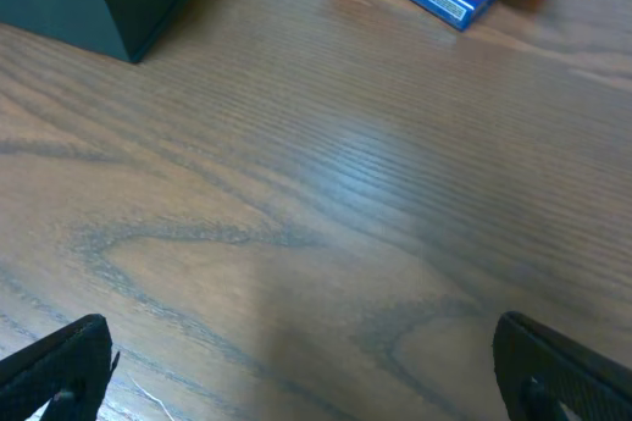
how much distance between gripper fingers and the blue snack packet located at [455, 0]
Tell me briefly. Answer: The blue snack packet located at [455, 0] sits 253 mm from the gripper's fingertips.
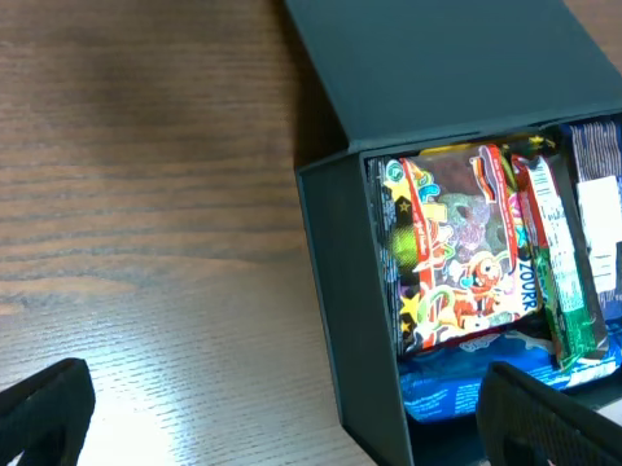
how much distance between gripper fingers and the blue snack packet located at [441, 374]
Tell me briefly. Answer: The blue snack packet located at [441, 374] sits 178 mm from the gripper's fingertips.
